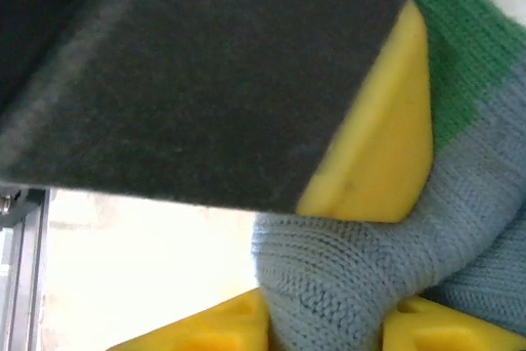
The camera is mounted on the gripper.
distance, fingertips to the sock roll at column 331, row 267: 2.9 cm.
